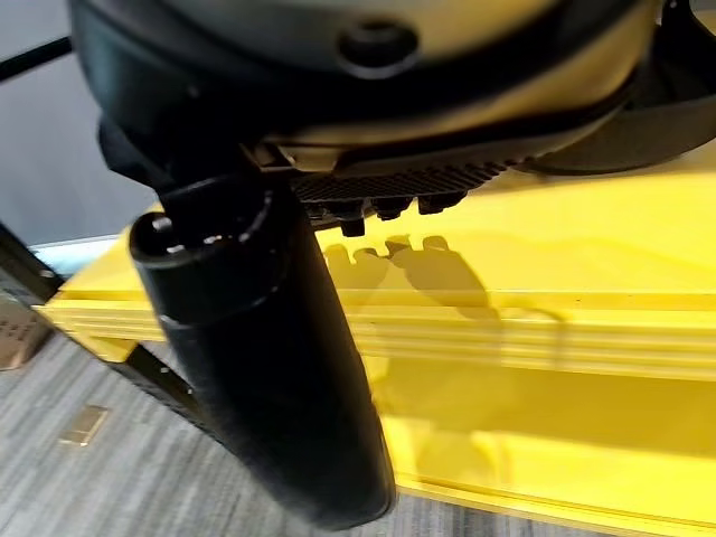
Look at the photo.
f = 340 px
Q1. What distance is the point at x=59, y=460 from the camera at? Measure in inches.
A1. It's 35.4 inches away.

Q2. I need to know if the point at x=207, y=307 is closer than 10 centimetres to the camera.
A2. yes

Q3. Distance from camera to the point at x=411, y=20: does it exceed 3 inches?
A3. no

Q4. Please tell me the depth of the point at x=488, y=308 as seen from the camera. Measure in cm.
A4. It's 17.7 centimetres away.

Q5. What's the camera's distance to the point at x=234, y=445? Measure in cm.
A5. Around 7.0 centimetres.

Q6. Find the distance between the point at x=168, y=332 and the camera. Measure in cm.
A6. Somewhere near 5.9 centimetres.

